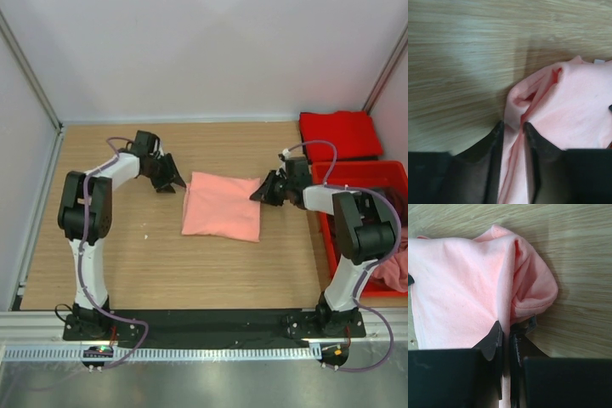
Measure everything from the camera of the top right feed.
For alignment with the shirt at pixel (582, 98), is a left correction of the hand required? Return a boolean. false
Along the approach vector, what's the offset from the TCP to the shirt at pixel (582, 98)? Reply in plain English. To be level with the shirt at pixel (582, 98), the gripper must still advance 0.035 metres.
